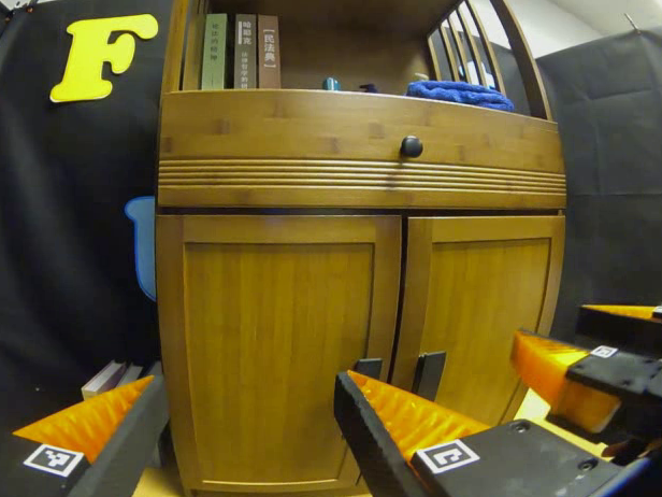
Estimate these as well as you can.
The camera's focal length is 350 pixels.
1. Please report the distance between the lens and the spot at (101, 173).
Around 66.4 centimeters.
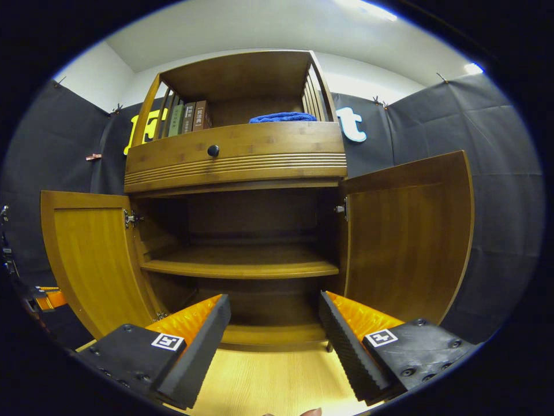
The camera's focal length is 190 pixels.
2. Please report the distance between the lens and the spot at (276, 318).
Around 60.0 centimeters.
